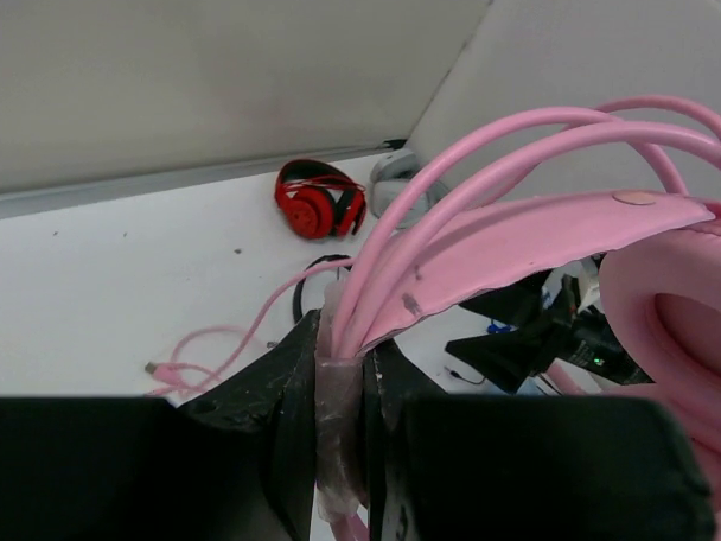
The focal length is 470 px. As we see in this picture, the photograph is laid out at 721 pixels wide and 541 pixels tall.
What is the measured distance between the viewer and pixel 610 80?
75.7 centimetres

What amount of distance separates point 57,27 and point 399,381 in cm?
60.8

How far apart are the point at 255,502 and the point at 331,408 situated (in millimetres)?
50

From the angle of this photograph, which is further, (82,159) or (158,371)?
(82,159)

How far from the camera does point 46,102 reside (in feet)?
1.868

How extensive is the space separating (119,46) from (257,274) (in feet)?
1.142

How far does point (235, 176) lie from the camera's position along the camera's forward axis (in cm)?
83.1

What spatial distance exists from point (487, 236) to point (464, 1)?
34.22 inches

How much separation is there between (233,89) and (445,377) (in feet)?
1.856

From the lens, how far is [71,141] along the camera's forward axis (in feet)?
2.083

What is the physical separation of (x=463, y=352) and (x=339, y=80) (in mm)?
576

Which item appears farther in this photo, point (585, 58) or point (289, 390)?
point (585, 58)

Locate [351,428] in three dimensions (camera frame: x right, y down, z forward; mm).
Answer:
(-2, 39, 113)

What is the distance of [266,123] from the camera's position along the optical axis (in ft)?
2.696

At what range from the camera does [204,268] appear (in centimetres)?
68.8

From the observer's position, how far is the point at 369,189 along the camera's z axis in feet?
3.089

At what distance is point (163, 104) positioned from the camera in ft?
2.184

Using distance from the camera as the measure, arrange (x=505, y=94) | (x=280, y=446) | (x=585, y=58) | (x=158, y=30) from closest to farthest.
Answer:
(x=280, y=446) < (x=158, y=30) < (x=585, y=58) < (x=505, y=94)

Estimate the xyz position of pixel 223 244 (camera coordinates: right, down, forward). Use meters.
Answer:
(-0.214, -0.040, 0.728)

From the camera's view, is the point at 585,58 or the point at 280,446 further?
the point at 585,58

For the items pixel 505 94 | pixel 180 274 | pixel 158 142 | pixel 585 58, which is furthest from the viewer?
pixel 505 94

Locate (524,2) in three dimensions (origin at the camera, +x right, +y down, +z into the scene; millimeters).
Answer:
(295, -480, 827)

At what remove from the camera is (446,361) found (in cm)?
78.2
